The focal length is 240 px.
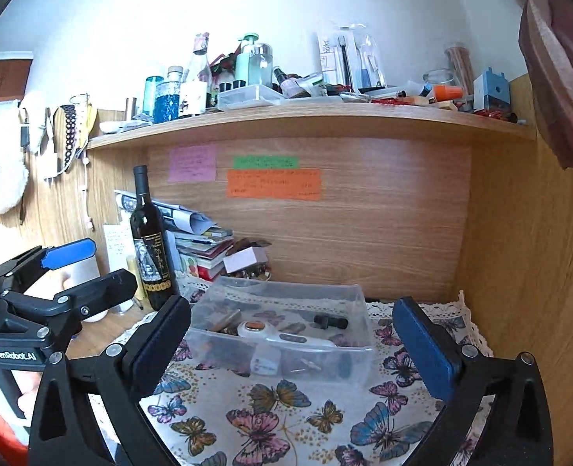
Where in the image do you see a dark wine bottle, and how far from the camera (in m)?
(152, 243), 0.399 m

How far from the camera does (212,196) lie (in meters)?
0.545

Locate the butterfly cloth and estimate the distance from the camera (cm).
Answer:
[281,427], 21.3 cm

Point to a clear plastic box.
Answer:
(360, 298)

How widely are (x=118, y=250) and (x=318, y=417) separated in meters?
0.513

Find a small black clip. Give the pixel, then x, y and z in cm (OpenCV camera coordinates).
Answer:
[331, 321], at (7.8, 15.3, 39.6)

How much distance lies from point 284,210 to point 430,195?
303mm

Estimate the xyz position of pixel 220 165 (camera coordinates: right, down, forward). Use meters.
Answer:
(-0.149, -0.150, 0.517)

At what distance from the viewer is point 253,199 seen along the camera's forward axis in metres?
0.520

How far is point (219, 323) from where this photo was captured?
0.403 meters

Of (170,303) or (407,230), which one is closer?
(170,303)

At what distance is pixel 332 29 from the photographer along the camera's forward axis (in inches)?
13.26

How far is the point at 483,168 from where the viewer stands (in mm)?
318

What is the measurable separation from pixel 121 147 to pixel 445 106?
627mm

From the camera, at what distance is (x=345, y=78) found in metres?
0.364

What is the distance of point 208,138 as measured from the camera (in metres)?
0.442

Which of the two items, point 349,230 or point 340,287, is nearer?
point 340,287

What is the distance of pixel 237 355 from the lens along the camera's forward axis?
28.7 cm

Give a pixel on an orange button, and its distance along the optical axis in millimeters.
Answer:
(253, 326), 350 millimeters

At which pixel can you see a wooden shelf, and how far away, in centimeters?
(317, 115), 24.1 centimeters

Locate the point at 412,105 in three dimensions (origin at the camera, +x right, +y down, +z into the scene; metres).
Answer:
(0.134, -0.136, 0.208)

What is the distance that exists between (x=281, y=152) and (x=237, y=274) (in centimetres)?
26.7
